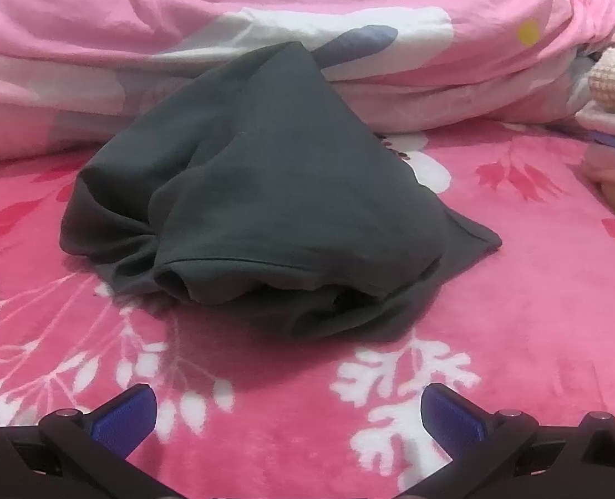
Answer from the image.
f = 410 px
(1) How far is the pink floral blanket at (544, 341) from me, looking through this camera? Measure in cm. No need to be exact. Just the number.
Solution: 22
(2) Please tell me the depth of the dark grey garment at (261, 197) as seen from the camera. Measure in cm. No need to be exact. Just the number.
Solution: 16
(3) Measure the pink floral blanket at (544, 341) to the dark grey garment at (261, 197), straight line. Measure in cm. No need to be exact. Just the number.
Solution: 19
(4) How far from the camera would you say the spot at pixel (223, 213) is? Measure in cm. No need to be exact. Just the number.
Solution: 16
